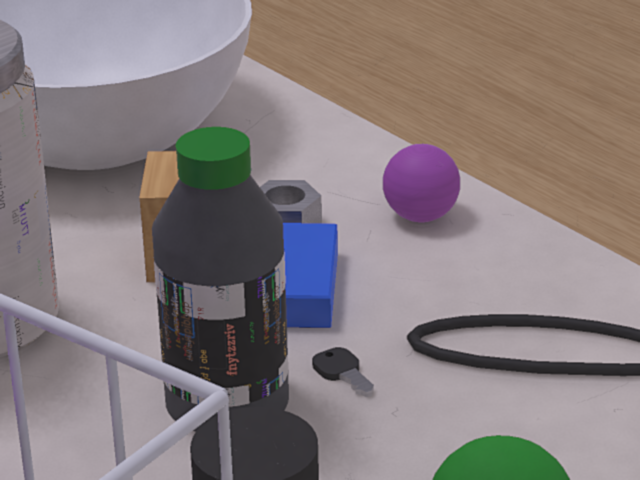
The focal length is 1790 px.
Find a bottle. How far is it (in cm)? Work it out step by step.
Pixel: (221, 276)
Opposite edges: (155, 271), (284, 267)
Span in pixels = sqrt((284 - 155)^2 + (271 - 267)^2) = 129 px
Physical span ≈ 5.3 cm
Depth = focal length * physical span / span in pixels = 1790 * 5.3 / 129 = 73.5 cm
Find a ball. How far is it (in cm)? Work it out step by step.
Pixel: (421, 183)
Opposite edges: (383, 183), (460, 183)
Span in pixels = 460 - 383 = 77 px
Physical span ≈ 3.9 cm
Depth = focal length * physical span / span in pixels = 1790 * 3.9 / 77 = 90.7 cm
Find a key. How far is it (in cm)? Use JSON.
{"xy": [342, 369], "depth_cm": 79.5}
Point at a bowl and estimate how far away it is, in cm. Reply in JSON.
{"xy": [125, 52], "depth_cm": 104.8}
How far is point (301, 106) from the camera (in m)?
1.03
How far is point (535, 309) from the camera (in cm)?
84.1
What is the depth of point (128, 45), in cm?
104.8
